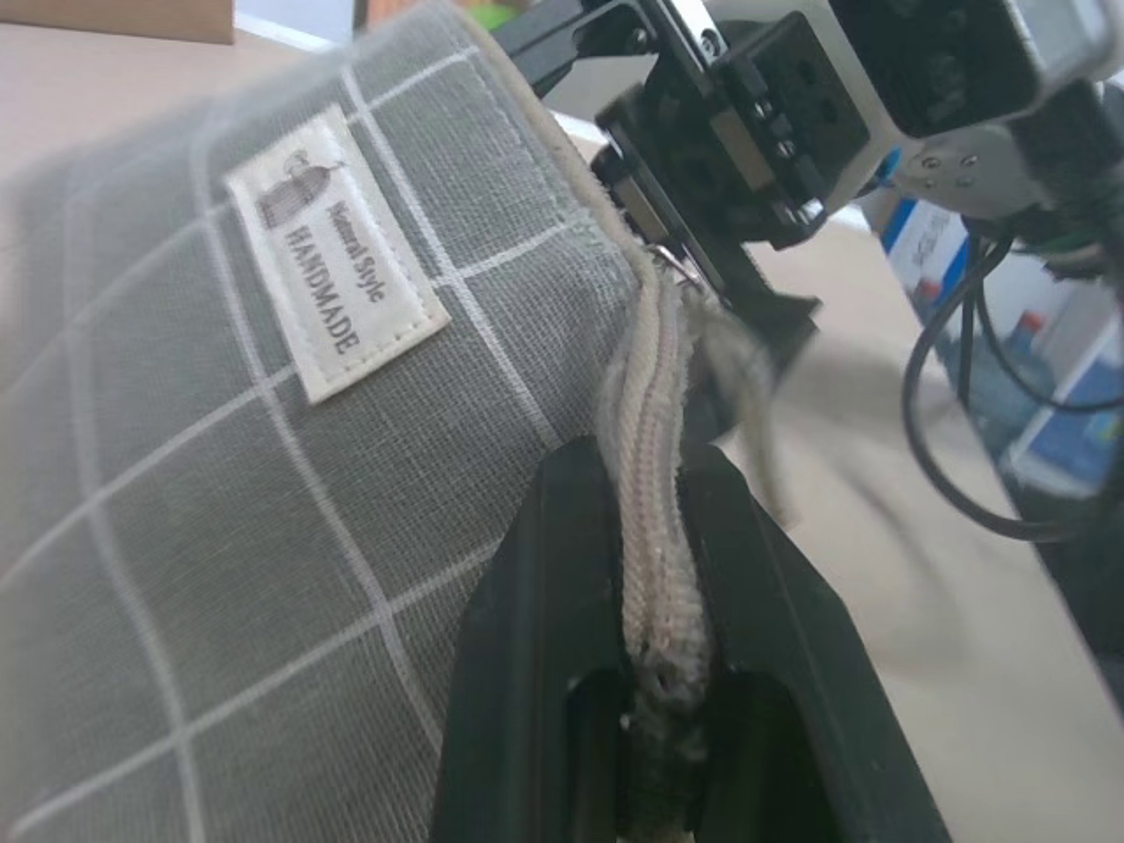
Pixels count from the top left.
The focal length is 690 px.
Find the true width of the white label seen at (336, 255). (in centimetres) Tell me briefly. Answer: The real width of the white label seen at (336, 255) is roughly 2.4 centimetres.
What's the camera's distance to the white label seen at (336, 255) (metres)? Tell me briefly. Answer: The white label seen at (336, 255) appears at a camera distance of 0.114 metres.
